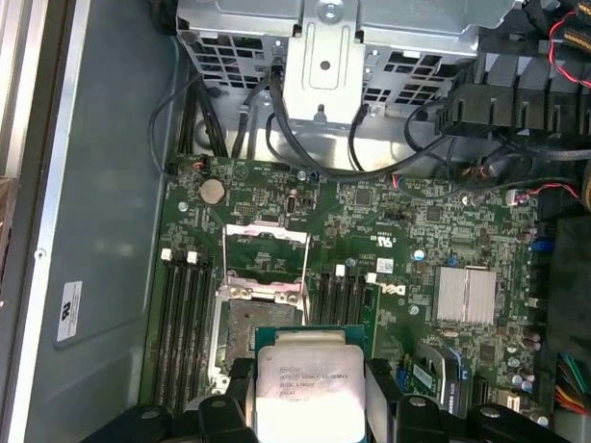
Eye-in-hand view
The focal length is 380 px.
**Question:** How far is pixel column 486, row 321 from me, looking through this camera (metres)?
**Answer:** 0.294 m

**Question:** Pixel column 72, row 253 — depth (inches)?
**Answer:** 7.7 in

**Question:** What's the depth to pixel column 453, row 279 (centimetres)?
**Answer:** 29.8 cm

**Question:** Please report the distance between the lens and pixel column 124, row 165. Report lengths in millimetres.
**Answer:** 245 mm

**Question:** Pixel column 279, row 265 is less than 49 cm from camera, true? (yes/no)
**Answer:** Yes

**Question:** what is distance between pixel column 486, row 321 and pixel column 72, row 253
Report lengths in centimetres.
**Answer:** 28.8 cm

